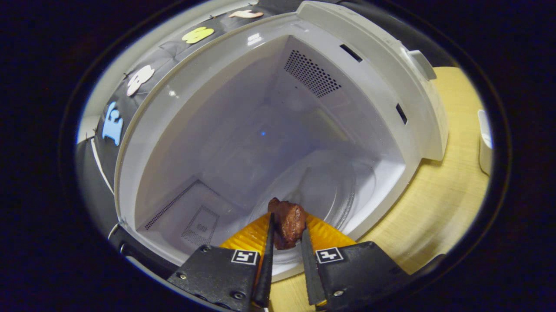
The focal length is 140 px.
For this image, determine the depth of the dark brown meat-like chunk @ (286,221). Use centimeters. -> 10.3cm.
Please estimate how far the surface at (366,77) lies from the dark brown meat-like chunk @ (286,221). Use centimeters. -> 15.3cm.
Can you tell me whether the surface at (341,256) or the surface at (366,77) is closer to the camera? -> The surface at (341,256).
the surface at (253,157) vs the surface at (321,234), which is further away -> The surface at (253,157).
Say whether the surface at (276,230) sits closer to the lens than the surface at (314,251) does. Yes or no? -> No.
